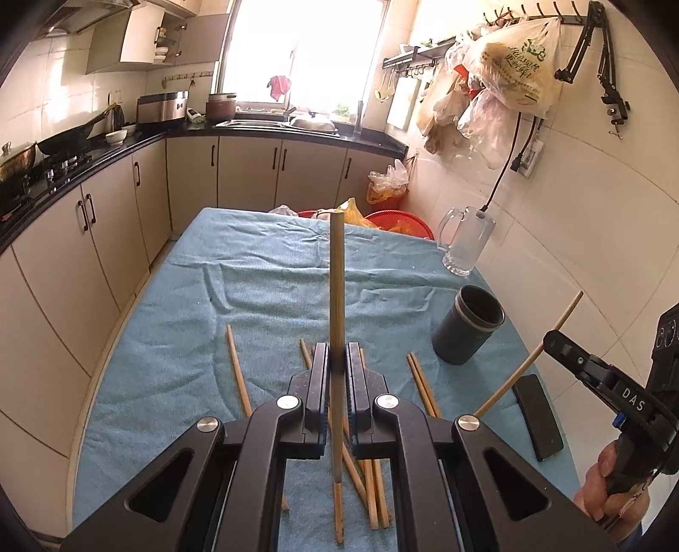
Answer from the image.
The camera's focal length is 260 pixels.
[request] In terms of depth, which comes first from the camera: the wooden chopstick at pixel [336, 280] or the red basket at pixel [397, 217]?
Options: the wooden chopstick | the red basket
[reply] the wooden chopstick
[request] From the camera, how far is the blue table cloth at pixel [178, 340]?
Options: 0.2 meters | 0.1 meters | 0.3 meters
[reply] 0.3 meters
[request] Find which of the surface at [314, 116] and the surface at [355, 104] lies farther from the camera.
Options: the surface at [314, 116] | the surface at [355, 104]
[reply] the surface at [355, 104]
[request] Which object has the greater depth, the surface at [402, 114] or the surface at [350, 265]?
Options: the surface at [402, 114] | the surface at [350, 265]
[reply] the surface at [402, 114]
[request] how far is the red basket at pixel [397, 217] from the blue table cloth at pixel [178, 340] in real life
Options: 1.6 meters | 0.5 meters | 0.9 meters | 2.8 meters
[reply] 0.9 meters
[request] Distance of the surface at [197, 183] from the lens?
Options: 2.4 meters | 1.3 meters
[reply] 1.3 meters
[request] Please report the distance between the lens and the surface at [158, 202].
Options: 1.2 meters | 5.2 meters | 2.6 meters
[reply] 1.2 meters
